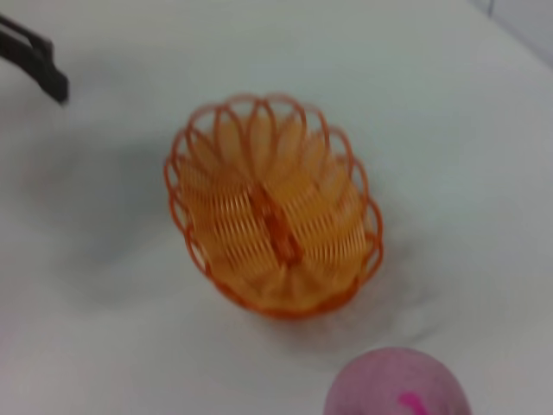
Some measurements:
distance from the spot at pixel (524, 153) to the spot at pixel (165, 19)? In inches, please.
Answer: 14.3 in
distance from the spot at pixel (367, 180) to the spot at pixel (320, 74)? In inches, please.
Answer: 5.0 in
distance from the spot at pixel (388, 222) to the spot at pixel (323, 385)? In inches, please.
Answer: 4.8 in
Guess how far the spot at pixel (367, 180) is from the lens. In inches, please.
Answer: 15.4 in
how far away is the spot at pixel (320, 74) from the camera in this shot
In inches, please.
Answer: 18.4 in
I'm trying to tell which is farther from the camera, the spot at pixel (323, 385) or the spot at pixel (103, 225).
Answer: the spot at pixel (103, 225)
Work out which of the spot at pixel (388, 222) and the spot at pixel (165, 19) is closer to the camera.
Answer: the spot at pixel (388, 222)
Quick one: depth of the spot at pixel (524, 153)? In inches, please.
Answer: 15.6 in
